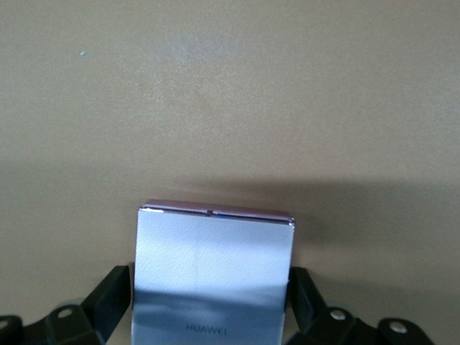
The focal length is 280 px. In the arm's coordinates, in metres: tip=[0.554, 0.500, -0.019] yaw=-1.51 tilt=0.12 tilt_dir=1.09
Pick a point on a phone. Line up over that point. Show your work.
Phone: pixel (213, 276)
Going straight down, the gripper lands at: (213, 274)
Error right in the picture ≈ 0.006 m
Error up in the picture ≈ 0.013 m
Picture right, in the arm's axes = (cos(yaw), sin(yaw)) = (cos(-1.51), sin(-1.51)) = (0.061, -0.998)
Picture up, in the arm's axes = (-sin(yaw), cos(yaw)) = (0.998, 0.061)
Move = error right × picture right + error up × picture up = 0.006 × (0.061, -0.998) + 0.013 × (0.998, 0.061) = (0.013, -0.005) m
Goal = tip + move = (0.554, 0.500) + (0.013, -0.005) = (0.567, 0.495) m
Length of the move = √(0.013² + (-0.005)²) = 0.014 m
Lined up before the move (within 0.02 m)? 0.014 < 0.02, so yes
